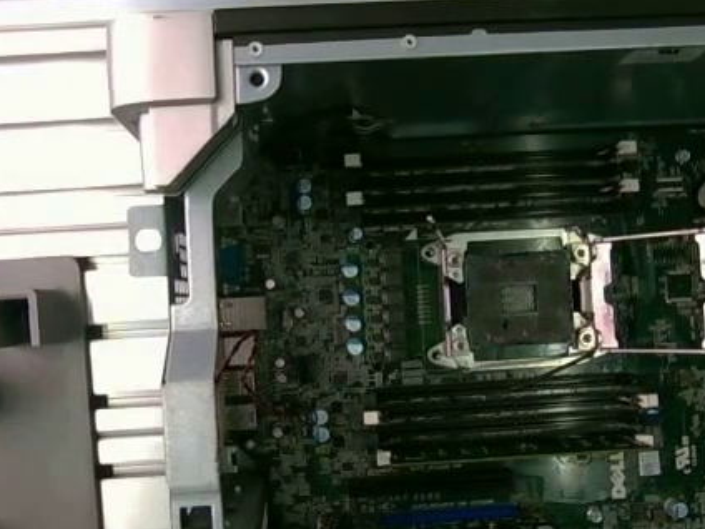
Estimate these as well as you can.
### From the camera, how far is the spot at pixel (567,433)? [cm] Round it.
36 cm

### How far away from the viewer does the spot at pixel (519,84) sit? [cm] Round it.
27 cm

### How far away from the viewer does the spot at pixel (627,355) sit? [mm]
372 mm

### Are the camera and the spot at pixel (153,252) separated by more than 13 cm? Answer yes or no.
yes

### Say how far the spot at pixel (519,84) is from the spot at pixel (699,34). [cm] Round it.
6 cm

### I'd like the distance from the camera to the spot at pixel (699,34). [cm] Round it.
23 cm

